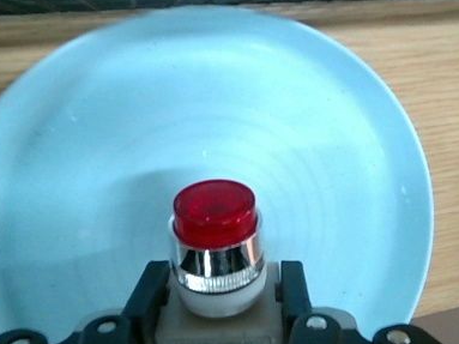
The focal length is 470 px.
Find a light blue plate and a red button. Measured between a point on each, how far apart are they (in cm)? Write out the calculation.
Light blue plate: pixel (163, 101), depth ~ 18.3 cm
Red button: pixel (215, 211), depth ~ 13.7 cm
Gap across the image ~ 4.1 cm
Depth gap = 18.3 - 13.7 = 4.6 cm
Total distance = sqrt(gap across the image**2 + depth gap**2) = sqrt(4.1**2 + 4.6**2) = 6.2 cm
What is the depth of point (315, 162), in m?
0.209
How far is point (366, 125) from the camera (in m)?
0.208
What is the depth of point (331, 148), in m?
0.208
